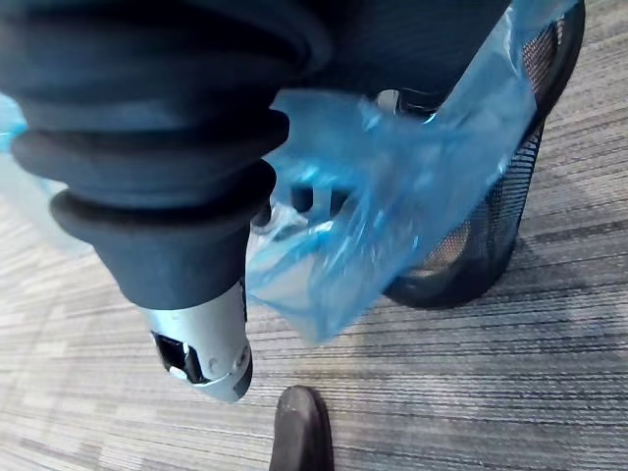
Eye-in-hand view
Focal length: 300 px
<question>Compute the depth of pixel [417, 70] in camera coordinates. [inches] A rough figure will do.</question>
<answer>2 inches</answer>
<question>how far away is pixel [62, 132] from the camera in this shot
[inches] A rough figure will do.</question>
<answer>2 inches</answer>
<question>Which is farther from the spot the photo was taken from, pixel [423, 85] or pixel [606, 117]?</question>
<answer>pixel [606, 117]</answer>
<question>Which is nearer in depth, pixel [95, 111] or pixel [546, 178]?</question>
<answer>pixel [95, 111]</answer>
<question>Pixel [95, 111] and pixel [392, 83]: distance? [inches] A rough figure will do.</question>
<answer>2 inches</answer>
